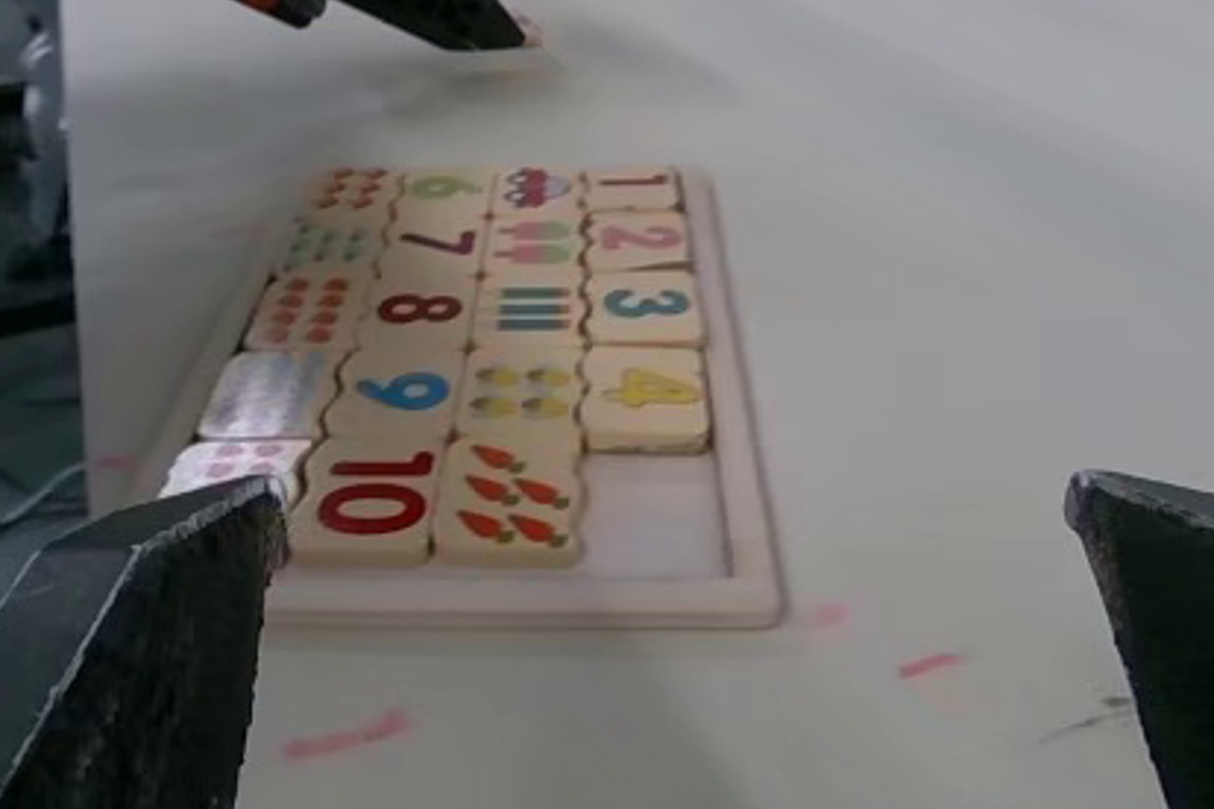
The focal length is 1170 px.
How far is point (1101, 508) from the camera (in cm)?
9.9
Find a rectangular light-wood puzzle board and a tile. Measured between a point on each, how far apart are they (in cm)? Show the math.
Rectangular light-wood puzzle board: pixel (482, 370), depth ≈ 28.0 cm
Tile: pixel (643, 403), depth ≈ 26.5 cm
Offset in the image plane ≈ 3.9 cm
Depth offset = 28.0 - 26.5 = 1.5 cm
Distance = √(offset in the image plane² + depth offset²) = √(3.9² + 1.5²) = 4.2 cm
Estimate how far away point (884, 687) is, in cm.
20.1
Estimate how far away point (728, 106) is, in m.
0.433
